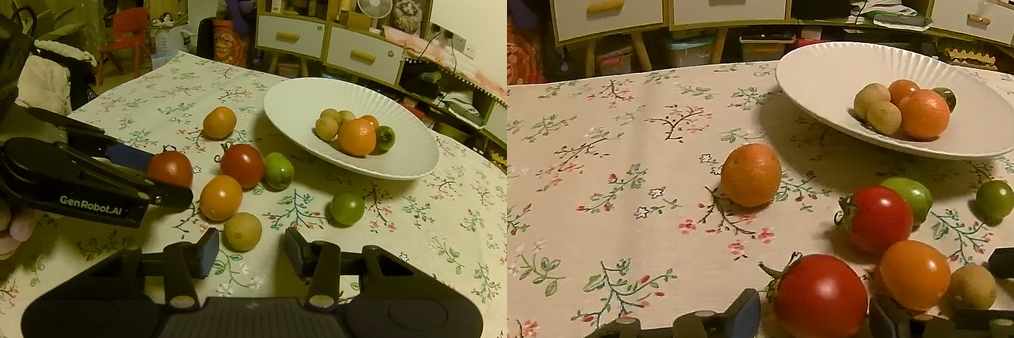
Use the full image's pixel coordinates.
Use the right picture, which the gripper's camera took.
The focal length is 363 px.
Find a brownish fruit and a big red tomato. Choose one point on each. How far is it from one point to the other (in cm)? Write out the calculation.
Brownish fruit: pixel (972, 287), depth: about 16.2 cm
Big red tomato: pixel (821, 298), depth: about 13.9 cm
Gap in the image plane: about 7.5 cm
Depth gap = 16.2 - 13.9 = 2.3 cm
Distance = sqrt(gap in the image plane^2 + depth gap^2) = sqrt(7.5^2 + 2.3^2) = 7.8 cm
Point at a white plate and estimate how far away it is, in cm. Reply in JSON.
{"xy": [826, 77], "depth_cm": 30.9}
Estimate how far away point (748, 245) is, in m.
0.193
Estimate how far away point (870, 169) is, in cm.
25.4
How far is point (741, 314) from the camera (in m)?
0.113
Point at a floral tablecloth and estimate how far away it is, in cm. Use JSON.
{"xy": [558, 175], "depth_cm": 21.1}
